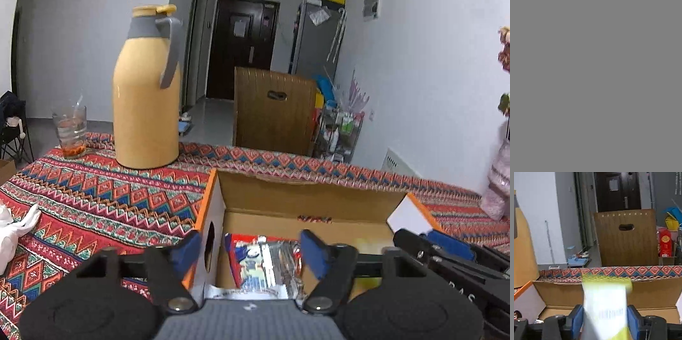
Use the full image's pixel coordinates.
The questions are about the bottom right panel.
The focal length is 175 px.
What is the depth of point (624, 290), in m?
0.134
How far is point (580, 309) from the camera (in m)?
0.120
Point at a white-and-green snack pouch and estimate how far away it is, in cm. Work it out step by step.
Position in the image: (605, 310)
Endpoints: (584, 316), (626, 316)
Size in pixels = 626 − 584 = 42 px
Actual size ≈ 3.1 cm
Depth = focal length × actual size / size in pixels = 175 × 3.1 / 42 = 12.9 cm
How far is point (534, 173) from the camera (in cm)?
239.3
